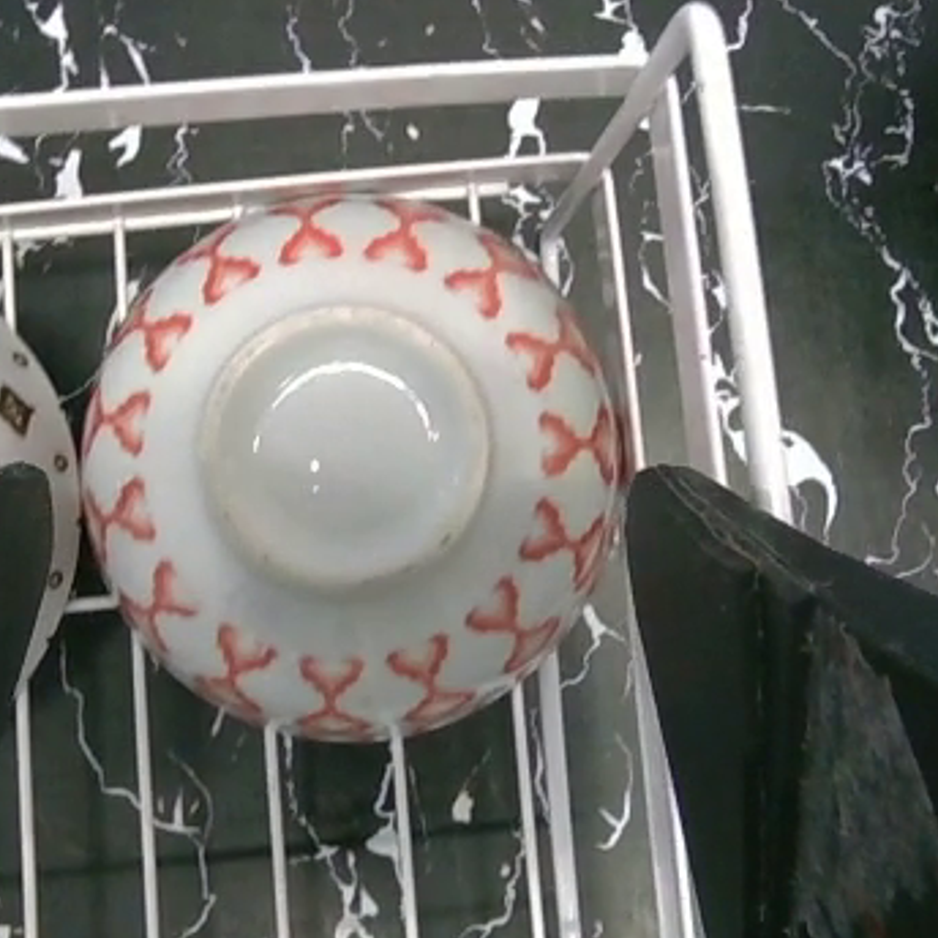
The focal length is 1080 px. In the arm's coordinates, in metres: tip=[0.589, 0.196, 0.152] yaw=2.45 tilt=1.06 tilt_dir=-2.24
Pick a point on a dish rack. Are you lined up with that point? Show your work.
Dish rack: pixel (647, 88)
Where the gripper would land if lowered vertically: (348, 496)
Gap right in the image ≈ 0.050 m
Gap up in the image ≈ 0.068 m
Image right, in the arm's axes = (cos(yaw), sin(yaw)) = (cos(2.45), sin(2.45)) = (-0.770, 0.638)
Image up, in the arm's axes = (-sin(yaw), cos(yaw)) = (-0.638, -0.770)
Move = gap right · image right + gap up · image up = 0.050 · (-0.770, 0.638) + 0.068 · (-0.638, -0.770) = (-0.082, -0.020) m
Target = tip + move = (0.589, 0.196) + (-0.082, -0.020) = (0.507, 0.176) m
Length of the move = √((-0.082)² + (-0.020)²) = 0.084 m
Lined up (within 0.02 m)? 0.084 ≥ 0.02, so no
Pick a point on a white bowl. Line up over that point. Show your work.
White bowl: pixel (355, 443)
Where the gripper would land if lowered vertically: (348, 496)
Gap right in the image ≈ 0.001 m
Gap up in the image ≈ 0.008 m
Image right, in the arm's axes = (cos(yaw), sin(yaw)) = (cos(2.45), sin(2.45)) = (-0.770, 0.638)
Image up, in the arm's axes = (-sin(yaw), cos(yaw)) = (-0.638, -0.770)
Move = gap right · image right + gap up · image up = 0.001 · (-0.770, 0.638) + 0.008 · (-0.638, -0.770) = (-0.006, -0.006) m
Target = tip + move = (0.589, 0.196) + (-0.006, -0.006) = (0.583, 0.190) m
Length of the move = √((-0.006)² + (-0.006)²) = 0.008 m
Lined up before moving (within 0.02 m)? 0.008 < 0.02, so yes
